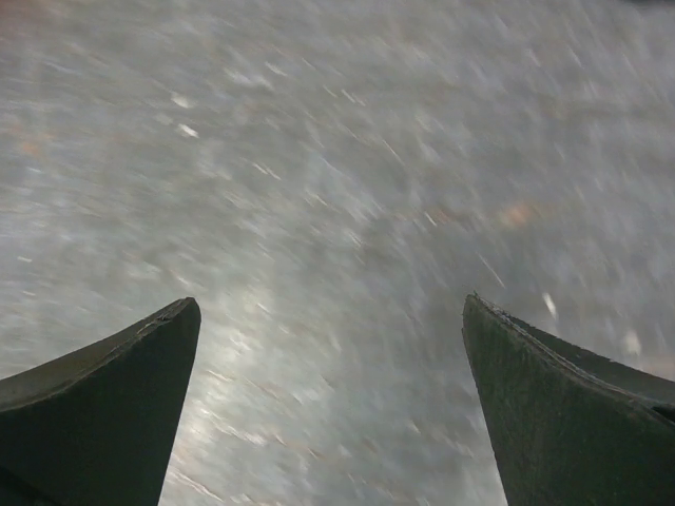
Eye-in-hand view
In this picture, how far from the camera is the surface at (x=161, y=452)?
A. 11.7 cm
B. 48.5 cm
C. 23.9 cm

A. 11.7 cm

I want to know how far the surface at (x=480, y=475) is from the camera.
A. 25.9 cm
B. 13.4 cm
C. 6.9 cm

A. 25.9 cm

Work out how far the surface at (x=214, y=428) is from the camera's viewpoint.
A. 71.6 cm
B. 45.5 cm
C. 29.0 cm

C. 29.0 cm

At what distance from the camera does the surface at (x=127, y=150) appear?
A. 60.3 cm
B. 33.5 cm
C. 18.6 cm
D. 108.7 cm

B. 33.5 cm

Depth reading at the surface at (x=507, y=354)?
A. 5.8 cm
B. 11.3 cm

B. 11.3 cm

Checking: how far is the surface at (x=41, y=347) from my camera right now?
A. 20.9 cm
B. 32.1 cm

B. 32.1 cm

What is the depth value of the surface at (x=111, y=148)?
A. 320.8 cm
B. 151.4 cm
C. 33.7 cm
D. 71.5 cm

C. 33.7 cm

